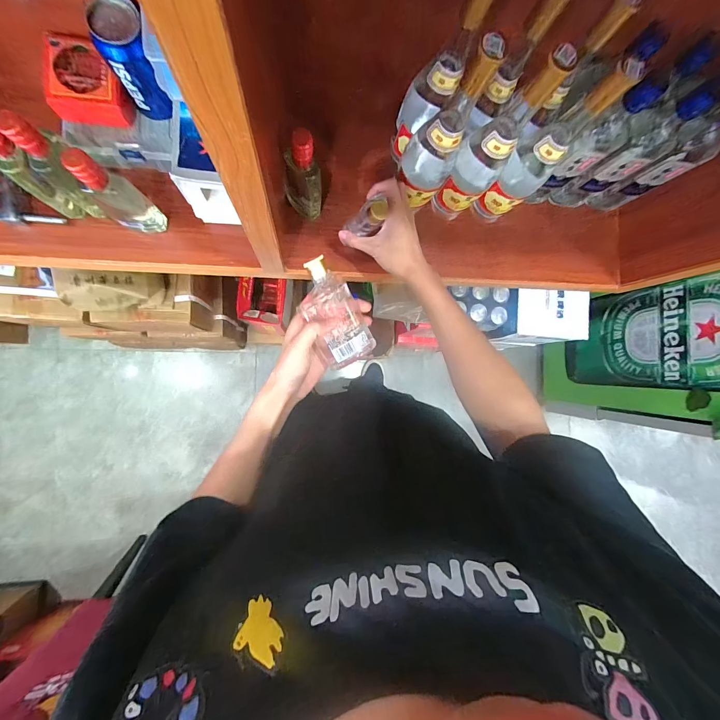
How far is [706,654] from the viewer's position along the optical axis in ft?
0.569

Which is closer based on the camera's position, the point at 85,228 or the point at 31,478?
the point at 85,228

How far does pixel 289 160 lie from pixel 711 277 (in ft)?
4.153

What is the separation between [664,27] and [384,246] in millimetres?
395

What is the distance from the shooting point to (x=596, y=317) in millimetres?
1369

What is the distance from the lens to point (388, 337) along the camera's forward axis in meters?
1.402

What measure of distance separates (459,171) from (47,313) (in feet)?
3.085

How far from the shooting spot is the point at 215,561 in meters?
0.277

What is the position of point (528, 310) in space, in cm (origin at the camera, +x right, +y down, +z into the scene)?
(53.1, -15.6, 106.8)

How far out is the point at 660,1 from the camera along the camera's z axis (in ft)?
1.245

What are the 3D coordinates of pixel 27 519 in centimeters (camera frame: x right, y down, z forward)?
(-141.2, 67.8, 143.8)

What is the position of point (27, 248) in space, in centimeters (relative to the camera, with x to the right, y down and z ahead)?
(-48.5, -16.3, 49.4)

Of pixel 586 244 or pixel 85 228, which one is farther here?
pixel 586 244

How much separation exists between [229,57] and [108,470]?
1.738m

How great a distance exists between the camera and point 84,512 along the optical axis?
4.872ft

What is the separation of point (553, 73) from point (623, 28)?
0.198 metres

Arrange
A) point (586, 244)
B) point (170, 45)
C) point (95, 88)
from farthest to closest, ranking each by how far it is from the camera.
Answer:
point (586, 244) > point (95, 88) > point (170, 45)

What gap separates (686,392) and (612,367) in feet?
0.901

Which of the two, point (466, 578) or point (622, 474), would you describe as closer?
point (466, 578)

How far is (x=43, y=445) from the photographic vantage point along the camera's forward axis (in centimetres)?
141.0

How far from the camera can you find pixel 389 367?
1.665m

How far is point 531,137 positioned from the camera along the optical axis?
0.487 meters

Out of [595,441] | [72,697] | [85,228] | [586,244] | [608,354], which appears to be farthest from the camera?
[595,441]
